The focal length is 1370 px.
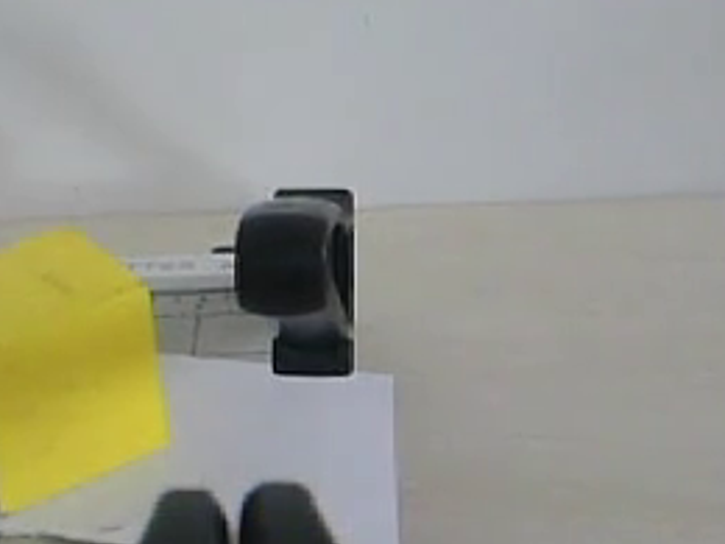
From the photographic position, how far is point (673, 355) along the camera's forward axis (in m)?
0.573

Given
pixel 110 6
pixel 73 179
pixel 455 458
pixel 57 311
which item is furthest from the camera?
pixel 73 179

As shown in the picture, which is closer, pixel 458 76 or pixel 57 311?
pixel 57 311

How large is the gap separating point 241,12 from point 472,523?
0.302 m

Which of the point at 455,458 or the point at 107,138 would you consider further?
the point at 107,138

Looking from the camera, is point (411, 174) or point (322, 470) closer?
point (322, 470)

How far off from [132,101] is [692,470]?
341 millimetres

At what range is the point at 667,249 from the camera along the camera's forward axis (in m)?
0.661

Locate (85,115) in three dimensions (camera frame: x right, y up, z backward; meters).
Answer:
(-0.144, 0.081, -0.700)

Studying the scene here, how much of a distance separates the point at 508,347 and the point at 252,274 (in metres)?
0.337

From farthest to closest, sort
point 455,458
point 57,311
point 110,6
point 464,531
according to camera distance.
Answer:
1. point 110,6
2. point 455,458
3. point 464,531
4. point 57,311

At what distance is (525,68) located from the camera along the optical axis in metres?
0.683

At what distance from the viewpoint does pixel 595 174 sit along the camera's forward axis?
27.97 inches

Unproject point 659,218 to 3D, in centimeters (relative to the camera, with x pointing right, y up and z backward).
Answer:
(14.4, 2.6, -69.0)

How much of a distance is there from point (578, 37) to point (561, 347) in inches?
6.77

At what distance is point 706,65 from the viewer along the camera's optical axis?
2.232 ft

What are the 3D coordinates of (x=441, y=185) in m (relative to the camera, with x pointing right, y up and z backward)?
(0.041, 0.045, -0.715)

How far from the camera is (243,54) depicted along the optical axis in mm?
682

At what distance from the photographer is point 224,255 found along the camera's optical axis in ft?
1.898

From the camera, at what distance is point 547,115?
695 millimetres

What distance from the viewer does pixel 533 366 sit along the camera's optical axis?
1.876 ft

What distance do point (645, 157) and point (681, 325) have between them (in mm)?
135

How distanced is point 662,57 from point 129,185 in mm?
277
